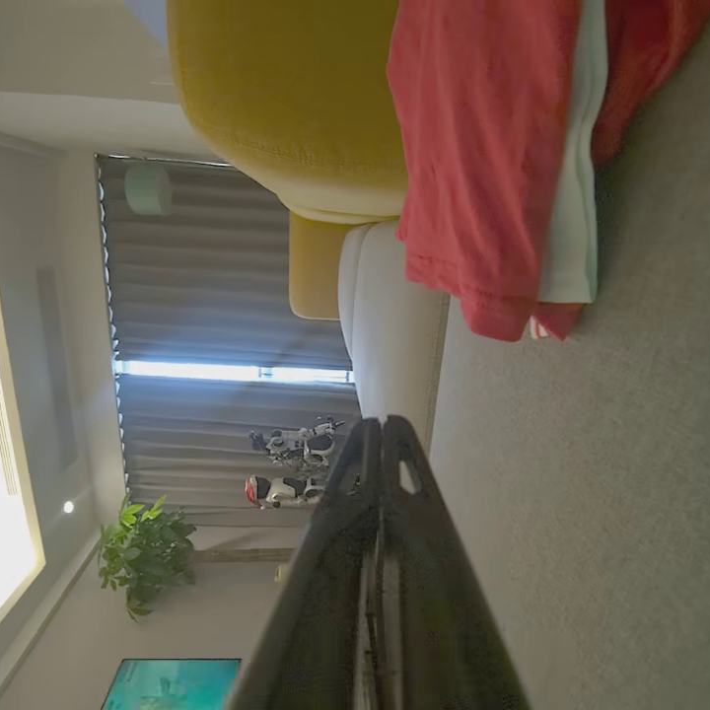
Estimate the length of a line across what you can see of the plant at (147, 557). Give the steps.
Physical span ≈ 72.7 cm
Edges: (146, 614), (148, 508)
Span in pixels = √((148 − 146)² + (614 − 508)²) = 106 px
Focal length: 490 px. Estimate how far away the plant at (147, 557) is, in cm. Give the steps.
Distance = focal length × physical span / span in pixels = 490 × 72.7 / 106 = 336.1 cm
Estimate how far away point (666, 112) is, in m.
0.161
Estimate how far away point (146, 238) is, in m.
3.607
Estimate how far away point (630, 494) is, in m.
0.175
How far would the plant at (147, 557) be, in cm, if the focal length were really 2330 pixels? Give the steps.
Distance = focal length × physical span / span in pixels = 2330 × 72.7 / 106 = 1598.0 cm
